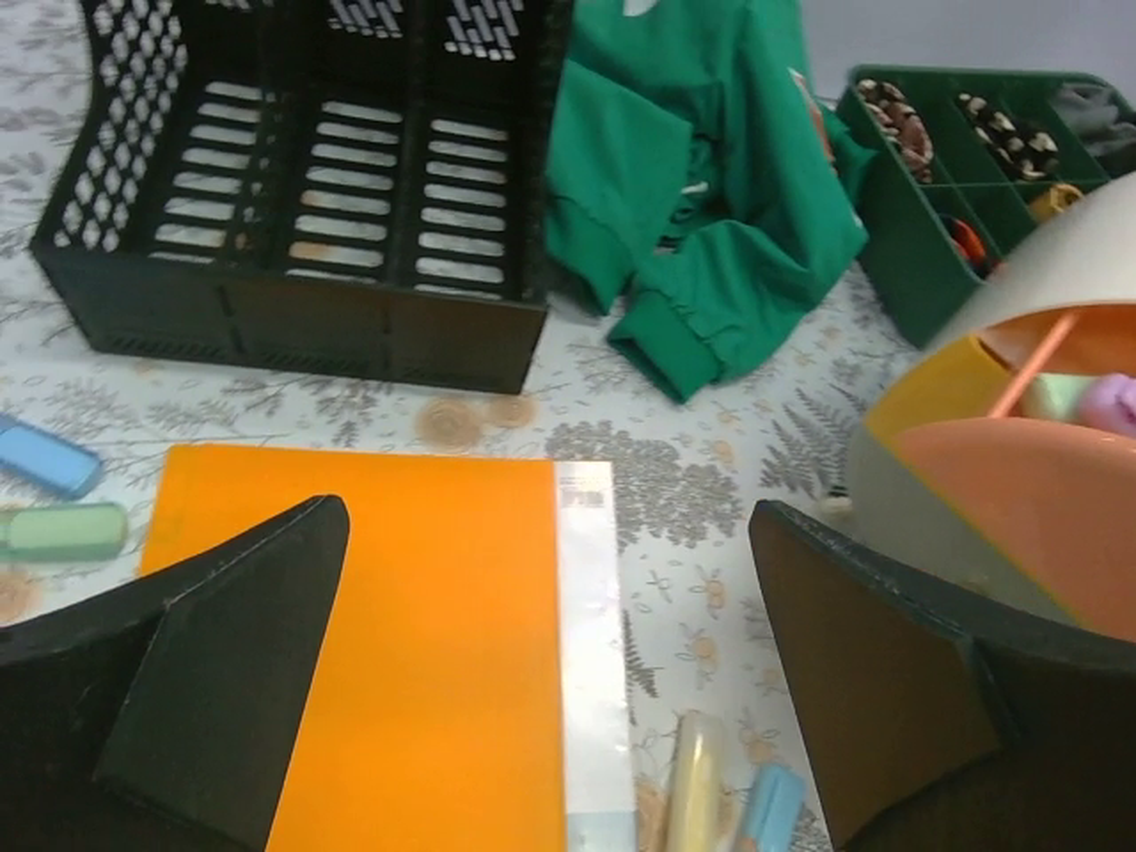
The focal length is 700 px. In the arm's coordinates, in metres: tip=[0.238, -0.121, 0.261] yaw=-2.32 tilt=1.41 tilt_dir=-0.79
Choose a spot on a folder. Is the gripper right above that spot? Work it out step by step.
Folder: pixel (428, 741)
Where the gripper would land: (432, 695)
Gap right in the picture ≈ 0.000 m
Gap up in the picture ≈ -0.021 m
Picture right, in the arm's axes = (cos(yaw), sin(yaw)) = (cos(-2.32), sin(-2.32)) = (-0.681, -0.732)
Picture up, in the arm's axes = (-sin(yaw), cos(yaw)) = (0.732, -0.681)
Move = gap right × picture right + gap up × picture up = 0.000 × (-0.681, -0.732) + (-0.021) × (0.732, -0.681) = (-0.015, 0.014) m
Target = tip + move = (0.238, -0.121) + (-0.015, 0.014) = (0.223, -0.107) m
Distance to move = √((-0.015)² + 0.014²) = 0.021 m
Lined up (within 0.02 m)? 0.021 ≥ 0.02, so no
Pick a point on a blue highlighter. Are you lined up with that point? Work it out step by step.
Blue highlighter: pixel (54, 462)
Where the gripper would land: (432, 695)
Gap right in the picture ≈ -0.202 m
Gap up in the picture ≈ 0.103 m
Picture right, in the arm's axes = (cos(yaw), sin(yaw)) = (cos(-2.32), sin(-2.32)) = (-0.681, -0.732)
Picture up, in the arm's axes = (-sin(yaw), cos(yaw)) = (0.732, -0.681)
Move = gap right × picture right + gap up × picture up = -0.202 × (-0.681, -0.732) + 0.103 × (0.732, -0.681) = (0.213, 0.078) m
Target = tip + move = (0.238, -0.121) + (0.213, 0.078) = (0.451, -0.043) m
Distance to move = √(0.213² + 0.078²) = 0.227 m
Lined up (within 0.02 m)? 0.227 ≥ 0.02, so no
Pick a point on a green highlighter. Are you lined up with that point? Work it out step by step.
Green highlighter: pixel (77, 531)
Where the gripper would land: (432, 695)
Gap right in the picture ≈ -0.180 m
Gap up in the picture ≈ 0.067 m
Picture right, in the arm's axes = (cos(yaw), sin(yaw)) = (cos(-2.32), sin(-2.32)) = (-0.681, -0.732)
Picture up, in the arm's axes = (-sin(yaw), cos(yaw)) = (0.732, -0.681)
Move = gap right × picture right + gap up × picture up = -0.180 × (-0.681, -0.732) + 0.067 × (0.732, -0.681) = (0.172, 0.086) m
Target = tip + move = (0.238, -0.121) + (0.172, 0.086) = (0.410, -0.035) m
Distance to move = √(0.172² + 0.086²) = 0.192 m
Lined up (within 0.02 m)? 0.192 ≥ 0.02, so no
